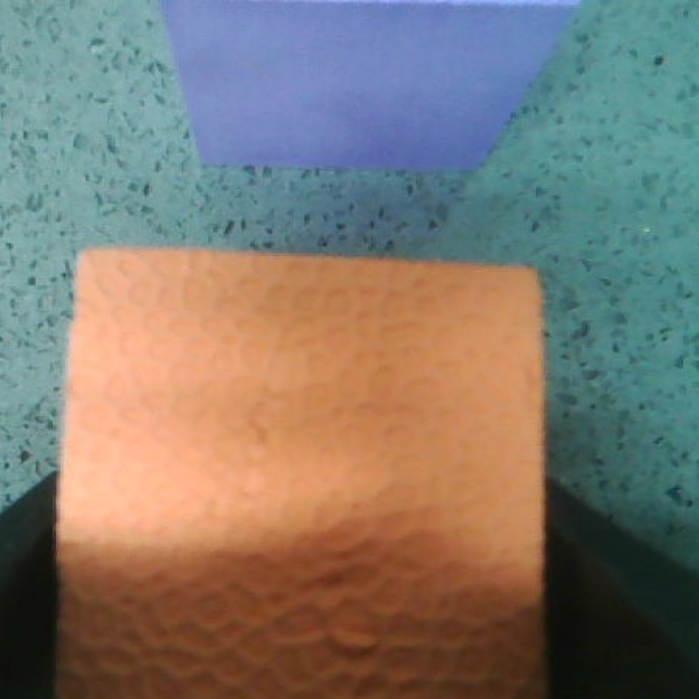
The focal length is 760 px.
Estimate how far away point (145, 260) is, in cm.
9.8
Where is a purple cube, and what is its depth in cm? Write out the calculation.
Position in the image: (344, 84)
Opposite edges: (182, 84), (528, 84)
Size in the image = 528 − 182 = 346 px
Physical size ≈ 5.9 cm
Distance = focal length × physical size / size in the image = 760 × 5.9 / 346 = 13.0 cm
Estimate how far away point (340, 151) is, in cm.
15.9
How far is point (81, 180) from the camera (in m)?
0.167
